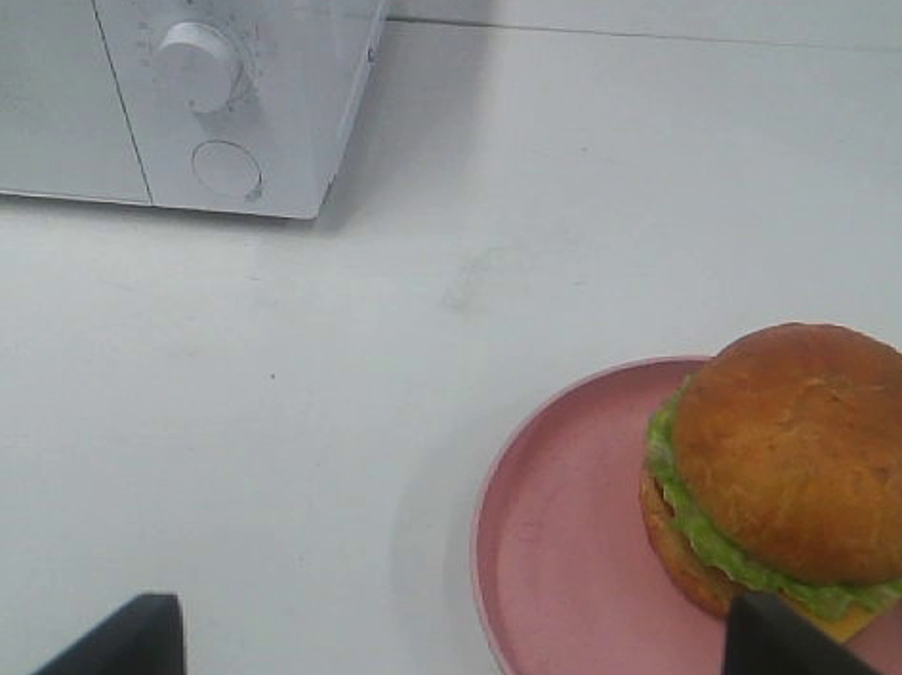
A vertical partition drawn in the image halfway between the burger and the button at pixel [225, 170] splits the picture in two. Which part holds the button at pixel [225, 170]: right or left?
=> Left.
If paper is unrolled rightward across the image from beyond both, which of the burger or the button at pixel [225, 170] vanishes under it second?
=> The burger.
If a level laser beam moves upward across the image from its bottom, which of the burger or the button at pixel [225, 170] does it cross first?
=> The burger.
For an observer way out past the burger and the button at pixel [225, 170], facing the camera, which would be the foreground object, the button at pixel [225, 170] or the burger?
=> The button.
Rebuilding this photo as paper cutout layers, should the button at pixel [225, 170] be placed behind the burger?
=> Yes.
